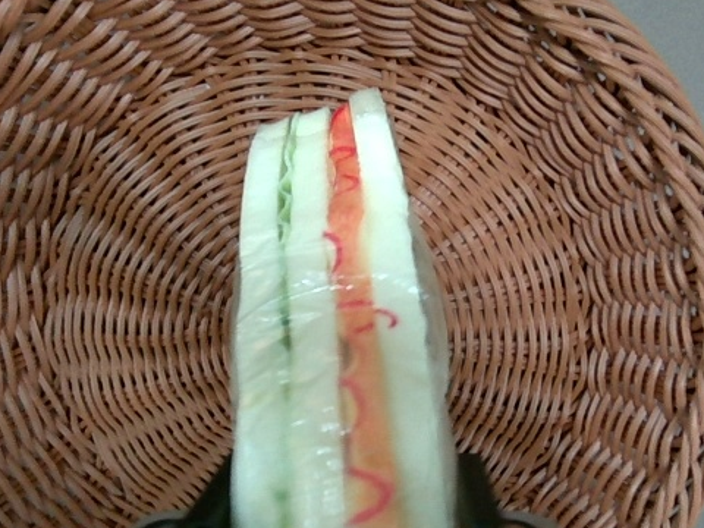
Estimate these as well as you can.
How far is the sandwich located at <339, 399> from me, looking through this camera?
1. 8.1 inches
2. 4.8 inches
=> 2. 4.8 inches
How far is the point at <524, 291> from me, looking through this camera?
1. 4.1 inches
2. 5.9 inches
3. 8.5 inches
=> 3. 8.5 inches
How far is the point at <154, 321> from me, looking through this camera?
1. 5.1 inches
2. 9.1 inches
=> 2. 9.1 inches
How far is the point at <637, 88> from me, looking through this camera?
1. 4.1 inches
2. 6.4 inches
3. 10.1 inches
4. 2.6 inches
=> 2. 6.4 inches
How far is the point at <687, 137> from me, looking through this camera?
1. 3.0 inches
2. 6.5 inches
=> 2. 6.5 inches
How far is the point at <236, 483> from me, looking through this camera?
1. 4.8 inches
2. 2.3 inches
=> 1. 4.8 inches
